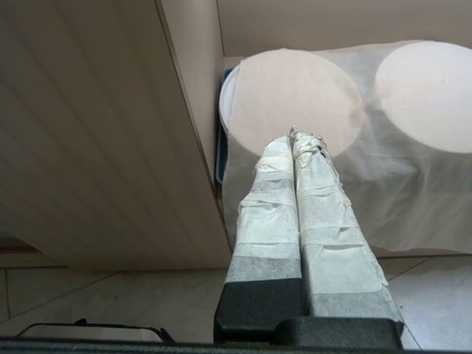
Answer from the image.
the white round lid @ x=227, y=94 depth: 0.578m
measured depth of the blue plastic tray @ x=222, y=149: 0.569m
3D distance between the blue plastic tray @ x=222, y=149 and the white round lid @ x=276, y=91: 0.138m
